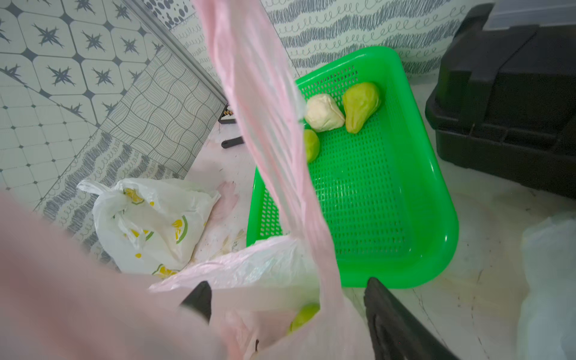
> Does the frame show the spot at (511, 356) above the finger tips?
no
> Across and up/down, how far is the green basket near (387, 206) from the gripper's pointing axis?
right 15.9 centimeters, down 9.5 centimeters
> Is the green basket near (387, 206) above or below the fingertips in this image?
above
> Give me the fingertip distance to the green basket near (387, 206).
27.6 centimeters
